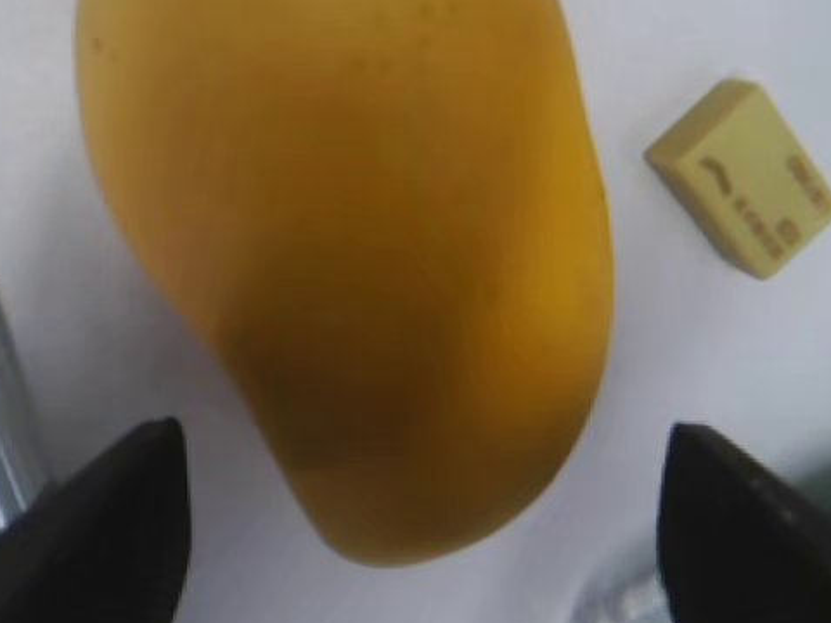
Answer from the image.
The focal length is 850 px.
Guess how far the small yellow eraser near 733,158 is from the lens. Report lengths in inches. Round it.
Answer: It's 6 in away.
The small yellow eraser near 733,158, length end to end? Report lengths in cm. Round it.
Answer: Roughly 3 cm at its longest.
